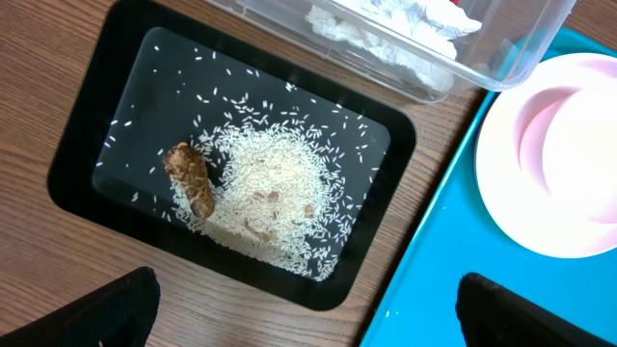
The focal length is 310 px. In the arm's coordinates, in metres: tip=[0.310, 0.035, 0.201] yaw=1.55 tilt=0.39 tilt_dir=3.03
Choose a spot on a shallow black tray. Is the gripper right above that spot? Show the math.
Shallow black tray: pixel (136, 15)
Going straight down, the gripper lands at: (299, 195)
Error right in the image ~ -0.139 m
Error up in the image ~ 0.153 m
Image right, in the arm's axes = (cos(yaw), sin(yaw)) = (cos(1.55), sin(1.55)) = (0.021, 1.000)
Image up, in the arm's axes = (-sin(yaw), cos(yaw)) = (-1.000, 0.021)
Move = error right * image right + error up * image up = -0.139 * (0.021, 1.000) + 0.153 * (-1.000, 0.021) = (-0.156, -0.136) m
New position = tip + move = (0.310, 0.035) + (-0.156, -0.136) = (0.154, -0.101) m
Distance to move = sqrt((-0.156)**2 + (-0.136)**2) = 0.207 m
Lined up (within 0.02 m)? 0.207 >= 0.02, so no
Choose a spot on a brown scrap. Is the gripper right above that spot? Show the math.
Brown scrap: pixel (183, 160)
Going straight down, the gripper lands at: (299, 195)
Error right in the image ~ -0.101 m
Error up in the image ~ 0.032 m
Image right, in the arm's axes = (cos(yaw), sin(yaw)) = (cos(1.55), sin(1.55)) = (0.021, 1.000)
Image up, in the arm's axes = (-sin(yaw), cos(yaw)) = (-1.000, 0.021)
Move = error right * image right + error up * image up = -0.101 * (0.021, 1.000) + 0.032 * (-1.000, 0.021) = (-0.034, -0.100) m
New position = tip + move = (0.310, 0.035) + (-0.034, -0.100) = (0.276, -0.065) m
Distance to move = sqrt((-0.034)**2 + (-0.100)**2) = 0.106 m
Lined up (within 0.02 m)? 0.106 >= 0.02, so no
